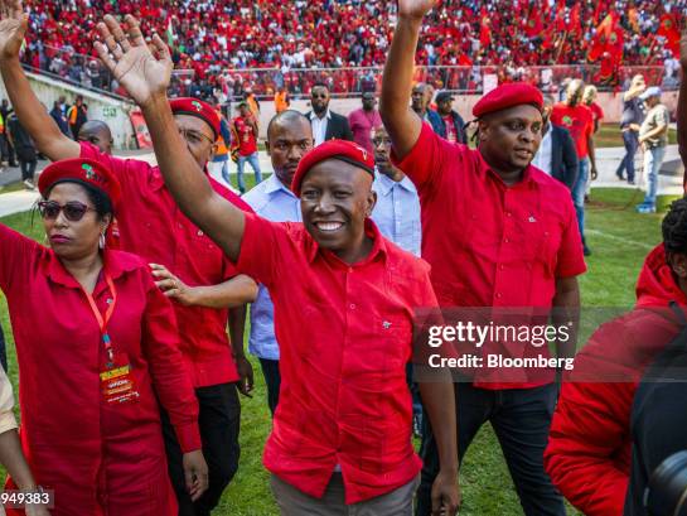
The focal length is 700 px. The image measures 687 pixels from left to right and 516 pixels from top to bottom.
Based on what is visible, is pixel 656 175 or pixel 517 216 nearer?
pixel 517 216

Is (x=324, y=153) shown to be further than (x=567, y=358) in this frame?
No

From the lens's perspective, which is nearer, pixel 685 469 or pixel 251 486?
pixel 685 469

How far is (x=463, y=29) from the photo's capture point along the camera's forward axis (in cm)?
3418

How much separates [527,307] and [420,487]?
93 centimetres

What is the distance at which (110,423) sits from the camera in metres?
2.51

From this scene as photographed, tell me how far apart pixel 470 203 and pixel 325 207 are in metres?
0.90

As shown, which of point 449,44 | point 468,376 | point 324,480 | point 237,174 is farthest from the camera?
point 449,44

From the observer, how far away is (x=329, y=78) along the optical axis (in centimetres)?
2530

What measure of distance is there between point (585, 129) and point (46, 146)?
8.46m

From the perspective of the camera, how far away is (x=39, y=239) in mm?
10278

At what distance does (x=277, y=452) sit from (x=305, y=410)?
0.18 meters

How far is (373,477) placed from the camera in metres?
2.30

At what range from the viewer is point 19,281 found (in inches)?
98.4

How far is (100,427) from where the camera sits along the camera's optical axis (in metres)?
2.49

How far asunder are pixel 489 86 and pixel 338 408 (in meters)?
22.7

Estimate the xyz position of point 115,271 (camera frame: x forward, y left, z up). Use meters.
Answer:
(2.60, 0.85, -0.05)

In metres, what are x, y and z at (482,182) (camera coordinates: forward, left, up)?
(3.01, -0.60, 0.33)

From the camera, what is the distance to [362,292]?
230 cm

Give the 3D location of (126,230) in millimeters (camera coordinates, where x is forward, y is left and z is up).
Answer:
(3128, 975, 125)

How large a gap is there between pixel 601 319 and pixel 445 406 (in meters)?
0.63

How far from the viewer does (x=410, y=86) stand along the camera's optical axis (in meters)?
2.65

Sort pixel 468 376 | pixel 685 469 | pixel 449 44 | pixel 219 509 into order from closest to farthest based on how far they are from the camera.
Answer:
pixel 685 469 → pixel 468 376 → pixel 219 509 → pixel 449 44
